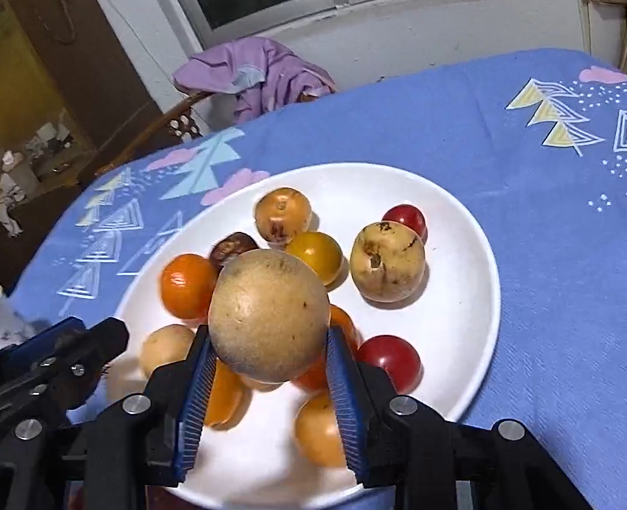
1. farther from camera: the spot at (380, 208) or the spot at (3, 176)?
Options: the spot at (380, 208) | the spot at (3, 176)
the spot at (3, 176)
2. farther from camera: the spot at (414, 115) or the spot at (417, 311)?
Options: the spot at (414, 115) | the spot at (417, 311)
the spot at (414, 115)
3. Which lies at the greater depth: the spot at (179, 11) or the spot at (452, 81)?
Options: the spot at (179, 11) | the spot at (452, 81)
the spot at (179, 11)
